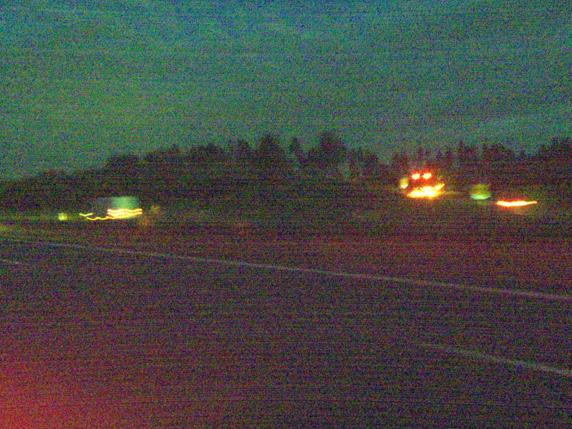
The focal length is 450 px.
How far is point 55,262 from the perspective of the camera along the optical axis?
1303 centimetres

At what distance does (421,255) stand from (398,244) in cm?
61

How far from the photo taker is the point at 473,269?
29.9ft

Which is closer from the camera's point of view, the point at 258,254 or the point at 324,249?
the point at 324,249

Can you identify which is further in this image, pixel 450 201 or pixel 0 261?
pixel 450 201

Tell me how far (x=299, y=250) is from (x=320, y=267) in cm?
160

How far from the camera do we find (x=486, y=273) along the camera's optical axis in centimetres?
893

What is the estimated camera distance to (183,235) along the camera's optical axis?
15.9 metres

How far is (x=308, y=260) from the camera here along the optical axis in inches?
469

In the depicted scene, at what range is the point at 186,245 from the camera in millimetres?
15643

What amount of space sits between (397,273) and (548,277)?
2755 millimetres

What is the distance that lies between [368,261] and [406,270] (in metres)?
1.04

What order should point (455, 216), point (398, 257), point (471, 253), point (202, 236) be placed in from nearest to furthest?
point (471, 253) → point (398, 257) → point (202, 236) → point (455, 216)

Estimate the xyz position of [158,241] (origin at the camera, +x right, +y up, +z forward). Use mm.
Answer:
(-4797, -993, 16840)

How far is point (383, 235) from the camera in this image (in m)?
10.6

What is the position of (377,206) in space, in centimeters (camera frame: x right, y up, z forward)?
(718, 64, 3509)

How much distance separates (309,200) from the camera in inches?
1723

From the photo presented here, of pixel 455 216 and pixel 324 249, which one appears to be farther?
pixel 455 216

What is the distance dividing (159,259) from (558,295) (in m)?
10.1

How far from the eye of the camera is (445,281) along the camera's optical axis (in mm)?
8640

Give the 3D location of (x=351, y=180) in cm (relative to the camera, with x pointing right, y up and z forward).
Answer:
(725, 374, 4959)

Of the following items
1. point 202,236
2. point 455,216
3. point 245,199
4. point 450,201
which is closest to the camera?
point 202,236

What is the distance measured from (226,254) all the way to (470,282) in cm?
782
